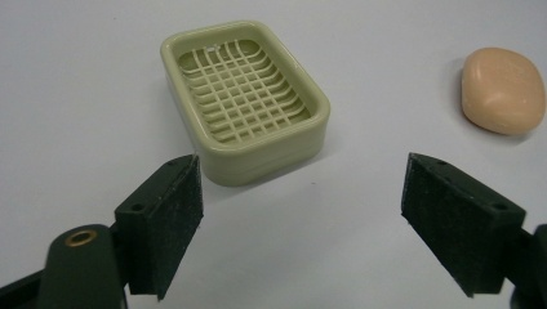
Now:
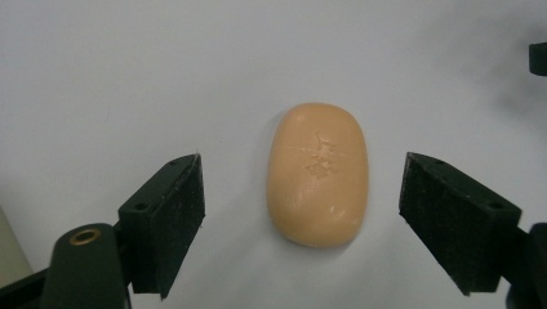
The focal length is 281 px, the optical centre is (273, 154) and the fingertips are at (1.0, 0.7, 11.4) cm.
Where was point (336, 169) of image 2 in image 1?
[527, 80]
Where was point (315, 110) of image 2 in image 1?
[499, 50]
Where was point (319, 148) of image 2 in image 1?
[513, 67]
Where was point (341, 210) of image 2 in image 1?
[532, 105]
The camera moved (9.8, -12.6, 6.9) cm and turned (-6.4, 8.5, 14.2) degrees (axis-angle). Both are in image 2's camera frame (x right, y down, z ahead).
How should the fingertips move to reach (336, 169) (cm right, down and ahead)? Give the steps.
In image 1: (527, 80)
Lens distortion: small
Corrected for the turn = (527, 80) rotated by (6.4, -8.5, -14.2) degrees = (443, 3)
Shift in y = 3 - 169 = -166 px
Pixels from centre = 3 - 154 = -151 px
Depth = (focal length · move down - pixels from centre · move ahead) / shift = (281 · (-12.6) - (-151) · 6.9) / (-166) = (-3540.6 - (-1041.9)) / (-166) = -2498.7 / (-166) = 15.1 cm
Right of the camera = (x - centre x) · depth / focal length = (336 - 273) · 15.1 / 281 = 3.4 cm
Down from the camera = (y - centre y) · depth / focal length = (169 - 154) · 15.1 / 281 = 0.8 cm
From the fingertips = (right, down, depth) - fingertips = (3.4, 0.8, 15.1) - (1.0, 0.7, 11.4) = (2.4, 0.1, 3.7) cm
If I closed now, would that point be between the fingertips? no
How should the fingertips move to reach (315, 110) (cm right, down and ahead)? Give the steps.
In image 1: (499, 50)
Lens distortion: small
Corrected for the turn = (499, 50) rotated by (6.4, -8.5, -14.2) degrees = (414, -22)
Shift in y = -22 - 110 = -132 px
Pixels from centre = -22 - 154 = -176 px
Depth = (focal length · move down - pixels from centre · move ahead) / shift = (281 · (-12.6) - (-176) · 6.9) / (-132) = (-3540.6 - (-1214.4)) / (-132) = -2326.2 / (-132) = 17.6 cm
Right of the camera = (x - centre x) · depth / focal length = (315 - 273) · 17.6 / 281 = 2.6 cm
Down from the camera = (y - centre y) · depth / focal length = (110 - 154) · 17.6 / 281 = -2.8 cm
From the fingertips = (right, down, depth) - fingertips = (2.6, -2.8, 17.6) - (1.0, 0.7, 11.4) = (1.6, -3.5, 6.2) cm
If I closed now, would that point be between the fingertips? no
